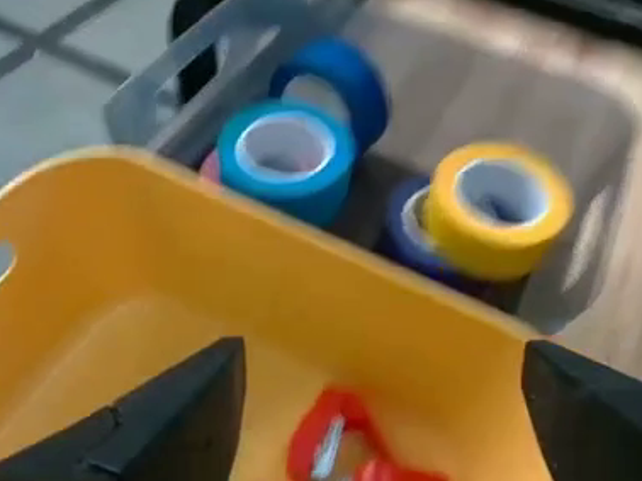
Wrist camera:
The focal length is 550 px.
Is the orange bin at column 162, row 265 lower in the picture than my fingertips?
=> No.
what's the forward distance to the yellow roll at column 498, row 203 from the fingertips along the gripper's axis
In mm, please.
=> 160 mm.
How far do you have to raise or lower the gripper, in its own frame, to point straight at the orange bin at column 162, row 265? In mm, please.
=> Down by 21 mm.
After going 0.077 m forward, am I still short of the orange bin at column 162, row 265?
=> Yes.
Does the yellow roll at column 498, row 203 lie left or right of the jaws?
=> Right.
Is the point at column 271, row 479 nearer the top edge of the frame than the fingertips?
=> No.
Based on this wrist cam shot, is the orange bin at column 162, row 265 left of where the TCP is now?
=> Yes.
